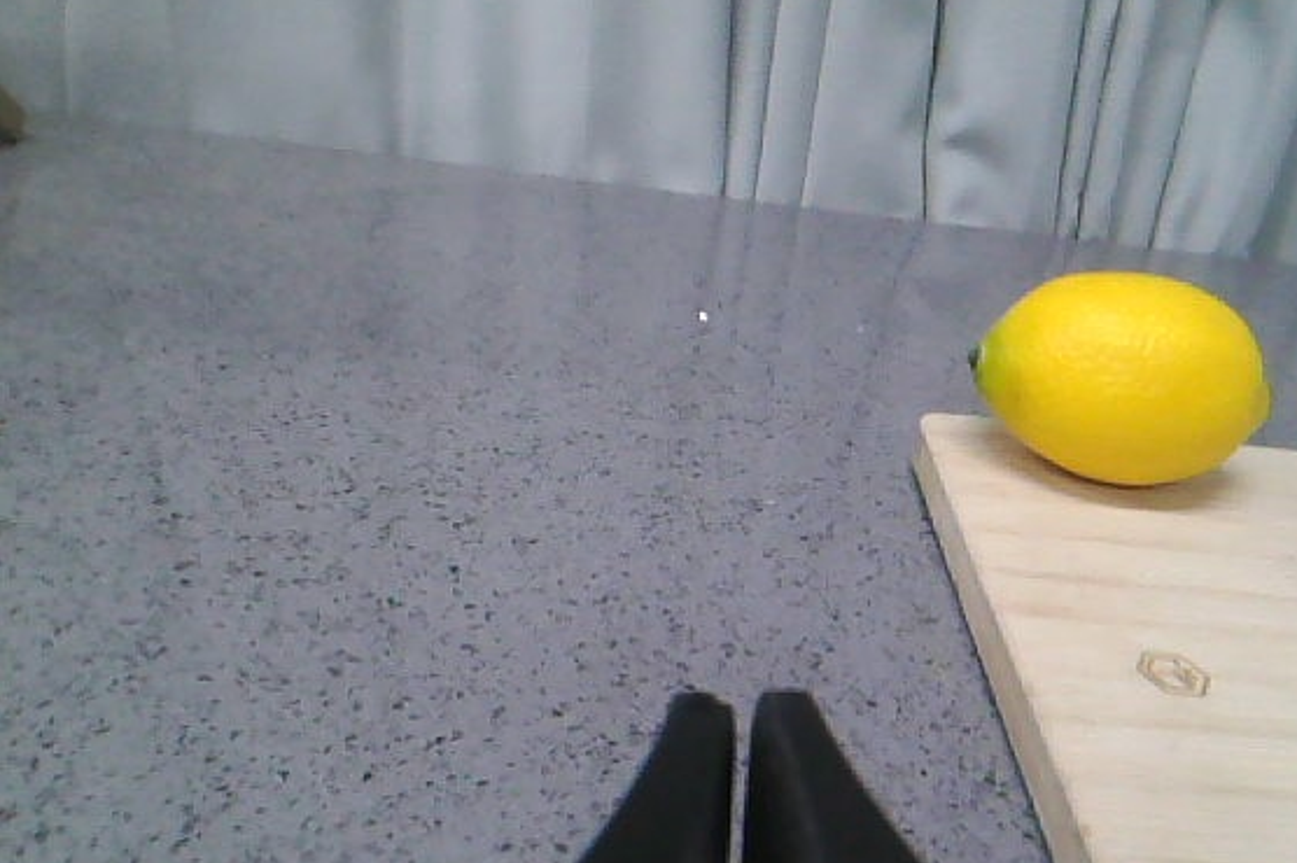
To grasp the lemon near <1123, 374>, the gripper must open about 85 mm.
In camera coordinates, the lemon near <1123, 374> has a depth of 333 mm.
